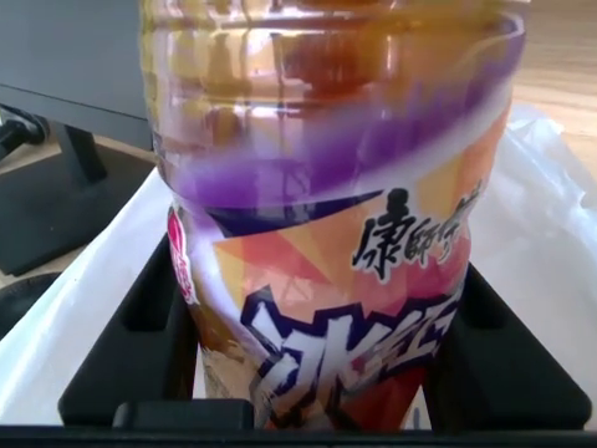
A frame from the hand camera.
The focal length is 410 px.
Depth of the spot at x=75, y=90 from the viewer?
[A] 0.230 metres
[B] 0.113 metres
[A]
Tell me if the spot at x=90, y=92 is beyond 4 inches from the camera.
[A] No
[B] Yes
[B]
